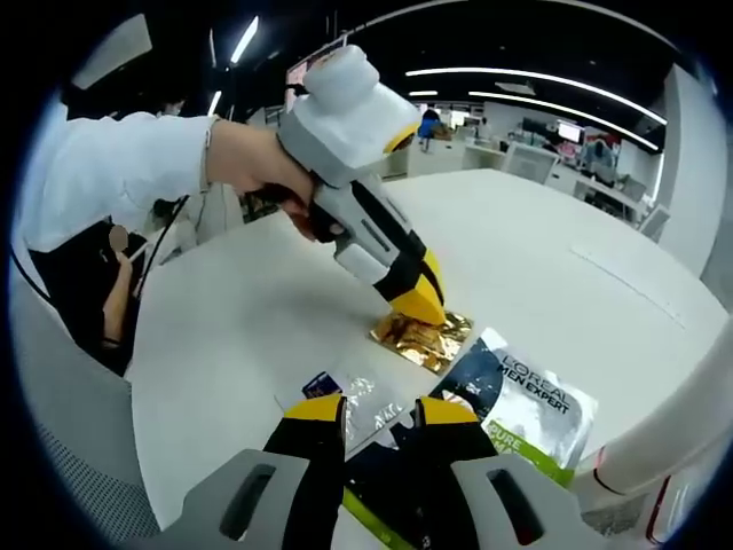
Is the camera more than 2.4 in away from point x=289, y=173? Yep.
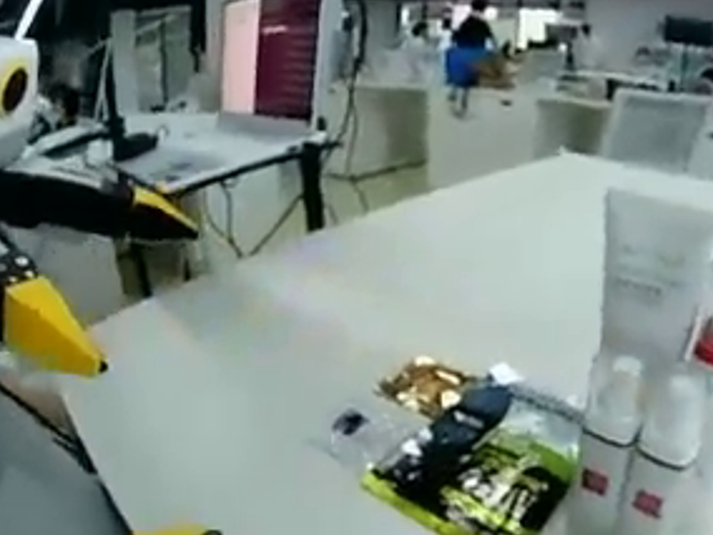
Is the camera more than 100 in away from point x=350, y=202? Yep.
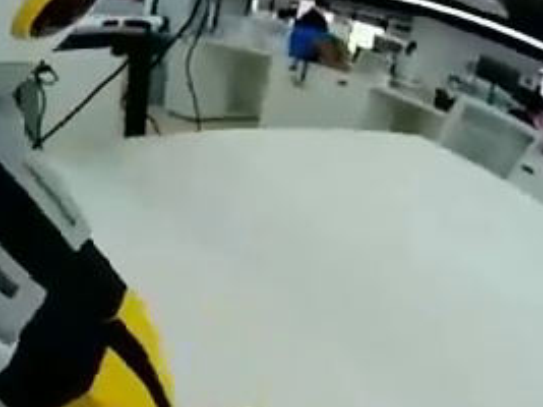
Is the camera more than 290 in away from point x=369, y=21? Nope.
